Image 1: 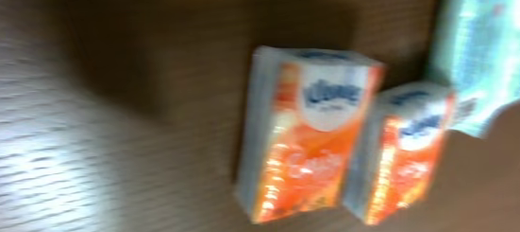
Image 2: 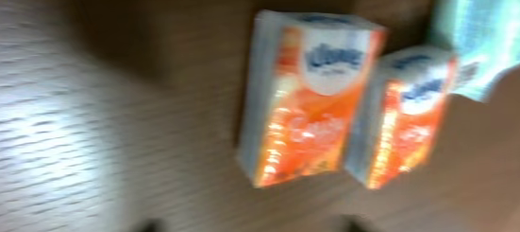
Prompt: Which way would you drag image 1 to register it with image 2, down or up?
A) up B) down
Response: A

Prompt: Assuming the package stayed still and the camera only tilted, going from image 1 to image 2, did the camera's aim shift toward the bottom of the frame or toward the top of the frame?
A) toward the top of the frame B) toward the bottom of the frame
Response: B

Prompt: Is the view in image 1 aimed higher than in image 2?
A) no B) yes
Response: B

